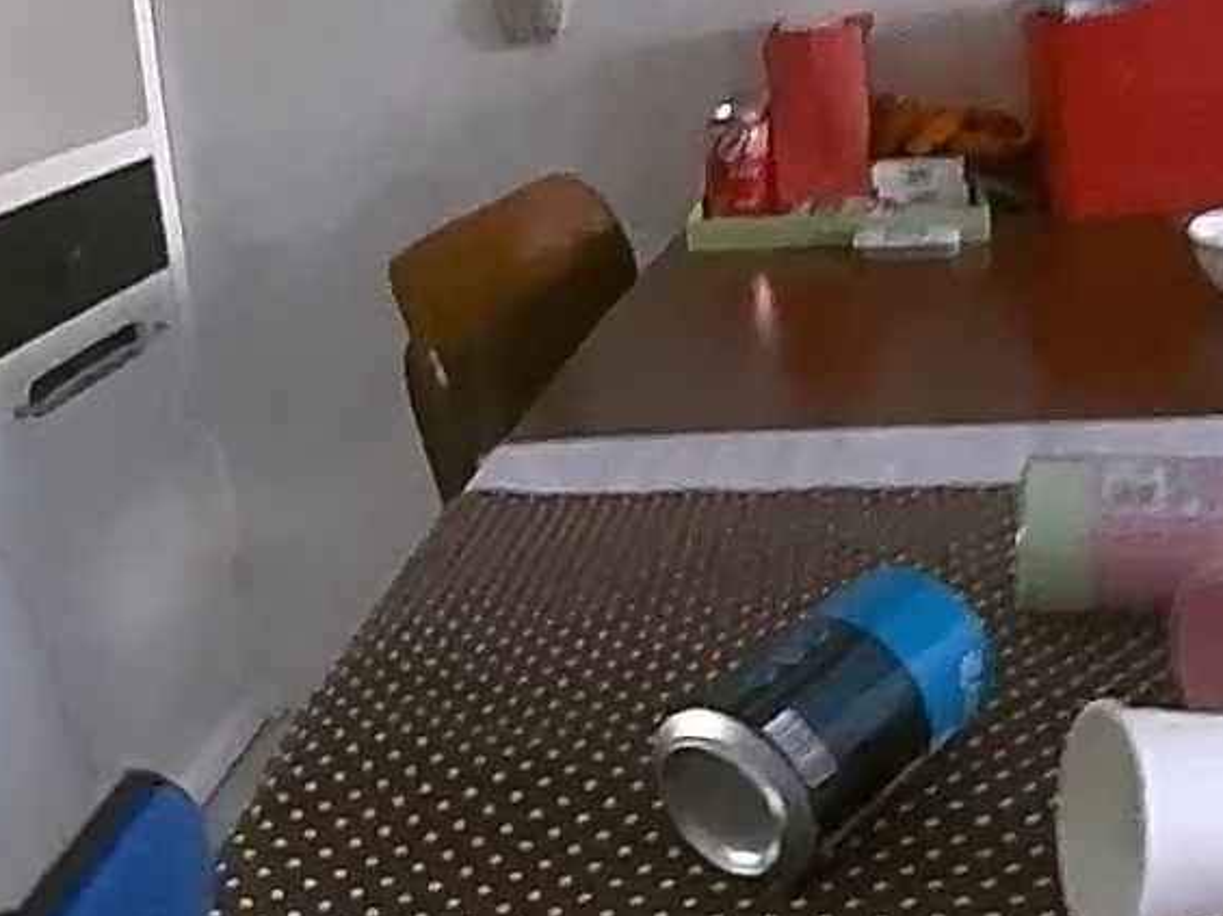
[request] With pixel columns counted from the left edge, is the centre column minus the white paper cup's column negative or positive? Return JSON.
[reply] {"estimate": "negative"}
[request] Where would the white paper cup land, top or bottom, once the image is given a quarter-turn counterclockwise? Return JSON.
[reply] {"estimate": "top"}
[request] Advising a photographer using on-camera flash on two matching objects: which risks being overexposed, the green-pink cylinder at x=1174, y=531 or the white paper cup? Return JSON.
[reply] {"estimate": "the white paper cup"}
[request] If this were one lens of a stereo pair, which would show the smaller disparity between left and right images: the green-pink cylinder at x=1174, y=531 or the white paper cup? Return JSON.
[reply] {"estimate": "the green-pink cylinder"}
